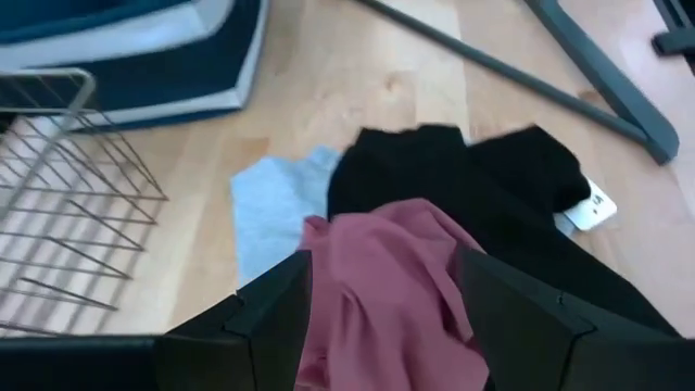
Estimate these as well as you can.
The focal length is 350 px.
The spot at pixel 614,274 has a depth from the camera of 8.2 in.
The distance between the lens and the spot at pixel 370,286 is 7.1 in.
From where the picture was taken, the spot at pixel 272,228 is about 11.1 in away.
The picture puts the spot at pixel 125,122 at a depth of 14.7 in.
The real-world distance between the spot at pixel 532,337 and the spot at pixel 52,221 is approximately 16.8 in.
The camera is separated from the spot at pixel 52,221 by 13.5 in.
